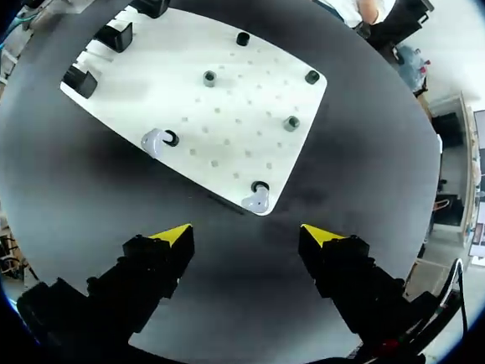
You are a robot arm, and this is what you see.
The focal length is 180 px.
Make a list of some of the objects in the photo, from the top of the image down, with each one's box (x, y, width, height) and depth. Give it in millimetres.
1. white pegboard: [61, 8, 266, 207], 145 mm
2. black plastic bracket: [236, 32, 14, 14], 141 mm
3. black plastic bracket: [305, 70, 15, 15], 154 mm
4. gray cylindrical peg: [203, 70, 14, 17], 135 mm
5. gray cylindrical peg: [283, 116, 17, 16], 147 mm
6. gray plastic hook: [141, 128, 37, 31], 99 mm
7. gray plastic hook: [241, 183, 28, 31], 110 mm

